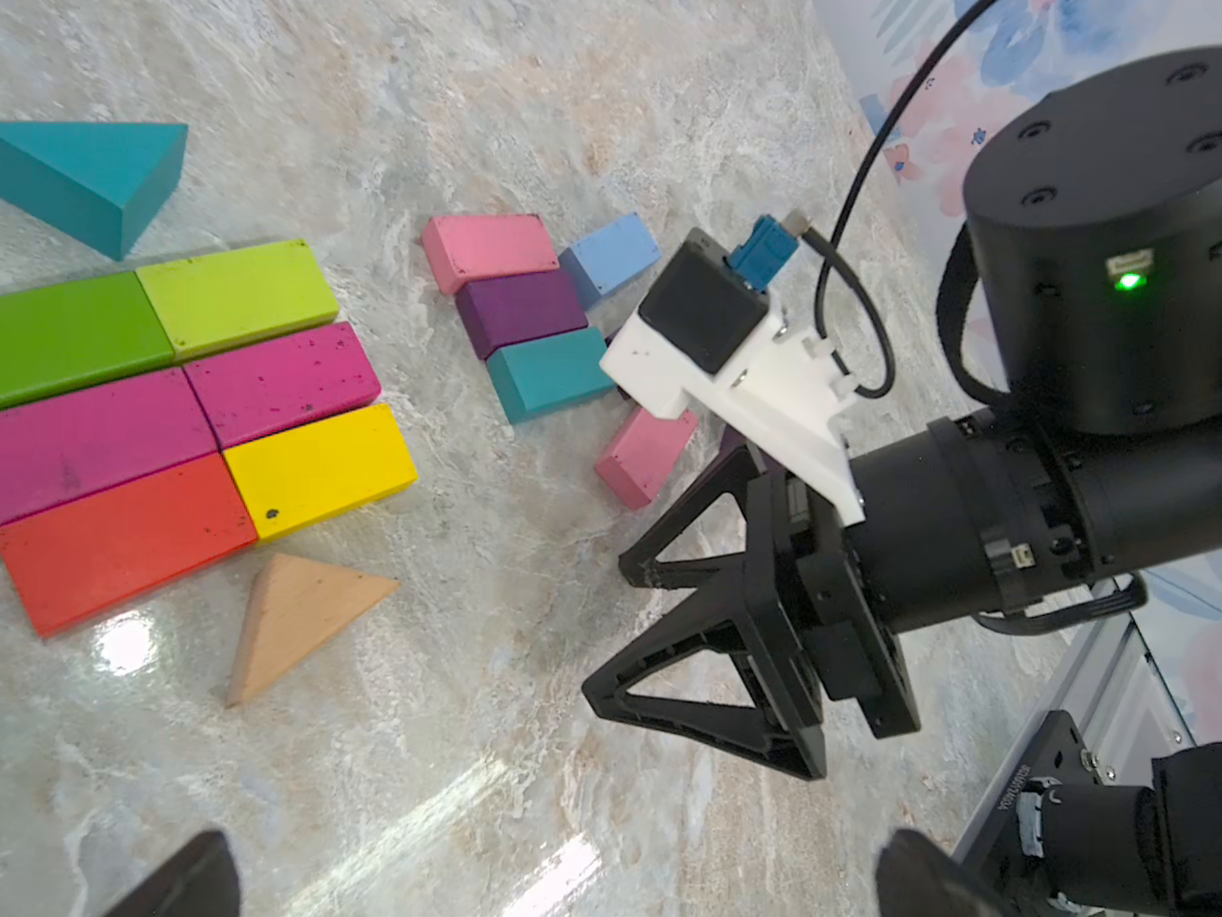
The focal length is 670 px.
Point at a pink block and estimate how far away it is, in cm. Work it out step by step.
Pixel: (52, 449)
Endpoints: (68, 393), (100, 489)
Apparent span = √((100 − 68)² + (489 − 393)²) = 101 px
Physical span ≈ 2.8 cm
Depth = focal length × physical span / apparent span = 670 × 2.8 / 101 = 18.6 cm
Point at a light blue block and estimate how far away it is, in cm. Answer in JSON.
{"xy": [86, 174], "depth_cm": 20.3}
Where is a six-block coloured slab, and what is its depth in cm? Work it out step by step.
Pixel: (99, 550)
Endpoints: (105, 491), (148, 589)
Apparent span = √((148 − 105)² + (589 − 491)²) = 107 px
Physical span ≈ 2.9 cm
Depth = focal length × physical span / apparent span = 670 × 2.9 / 107 = 18.2 cm
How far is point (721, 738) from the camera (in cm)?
22.2
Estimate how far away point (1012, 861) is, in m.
0.40
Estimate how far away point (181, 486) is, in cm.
20.6
